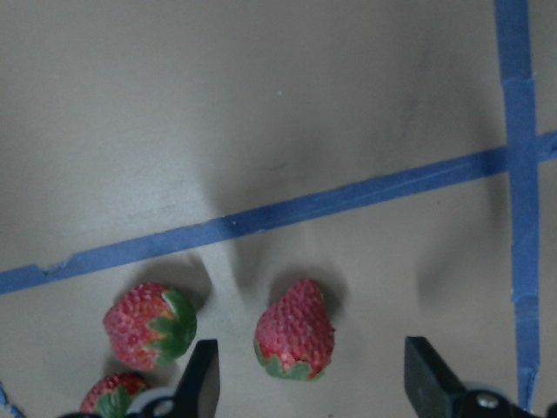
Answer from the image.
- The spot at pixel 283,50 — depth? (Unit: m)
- 0.129 meters
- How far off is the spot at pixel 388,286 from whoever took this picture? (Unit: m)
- 0.164 meters
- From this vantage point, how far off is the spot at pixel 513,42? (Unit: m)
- 0.127 meters
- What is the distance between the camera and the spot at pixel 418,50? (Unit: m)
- 0.129 meters
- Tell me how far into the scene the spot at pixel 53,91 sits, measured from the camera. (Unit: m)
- 0.136 meters
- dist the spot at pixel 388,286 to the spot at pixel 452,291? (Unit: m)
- 0.026 meters
